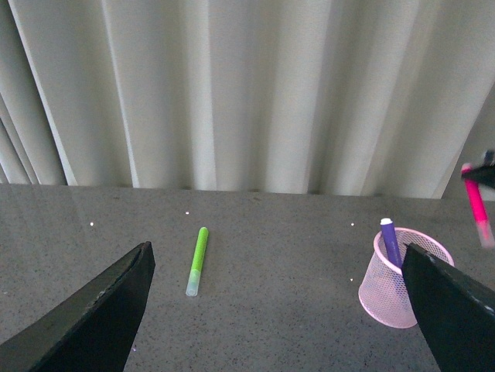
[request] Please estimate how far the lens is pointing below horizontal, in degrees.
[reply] 31
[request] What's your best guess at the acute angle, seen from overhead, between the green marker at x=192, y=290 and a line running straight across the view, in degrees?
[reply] 88
